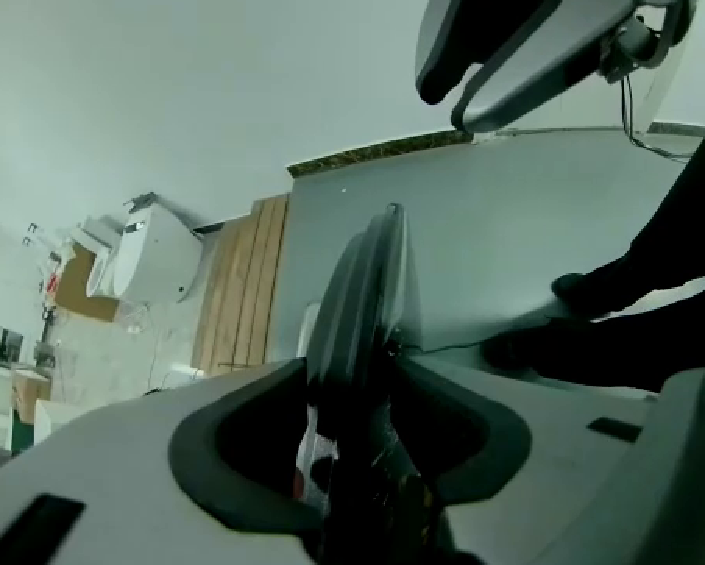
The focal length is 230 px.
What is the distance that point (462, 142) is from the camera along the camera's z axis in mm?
1057

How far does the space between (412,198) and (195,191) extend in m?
1.412

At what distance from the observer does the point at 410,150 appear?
3.688 ft

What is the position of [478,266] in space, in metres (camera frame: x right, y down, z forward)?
(0.505, -0.055, 0.896)

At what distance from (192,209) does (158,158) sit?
0.533m

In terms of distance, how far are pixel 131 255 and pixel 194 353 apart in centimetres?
82.7

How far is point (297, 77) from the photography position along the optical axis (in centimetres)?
73.3

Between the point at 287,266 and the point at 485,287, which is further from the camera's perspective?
the point at 287,266

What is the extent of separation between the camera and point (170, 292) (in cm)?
158.3

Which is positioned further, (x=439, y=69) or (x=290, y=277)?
(x=290, y=277)

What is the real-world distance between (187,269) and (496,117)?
2.077 metres

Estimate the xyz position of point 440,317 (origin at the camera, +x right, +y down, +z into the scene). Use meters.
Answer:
(0.336, 0.139, 0.891)

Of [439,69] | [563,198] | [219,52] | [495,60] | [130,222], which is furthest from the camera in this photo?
[130,222]

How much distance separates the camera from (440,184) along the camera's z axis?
1037 mm

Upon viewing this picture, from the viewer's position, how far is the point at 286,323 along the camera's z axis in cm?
107.3

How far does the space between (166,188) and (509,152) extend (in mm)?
2138

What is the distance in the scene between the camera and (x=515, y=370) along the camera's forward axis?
2.441ft

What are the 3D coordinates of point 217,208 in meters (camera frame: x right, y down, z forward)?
(-1.008, -0.529, 1.558)

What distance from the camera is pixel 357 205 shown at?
44.80 inches

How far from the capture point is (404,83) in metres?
0.770

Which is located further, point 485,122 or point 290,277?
point 290,277

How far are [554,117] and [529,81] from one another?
146.2 centimetres

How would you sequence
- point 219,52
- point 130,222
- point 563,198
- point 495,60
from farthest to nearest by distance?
1. point 130,222
2. point 563,198
3. point 219,52
4. point 495,60
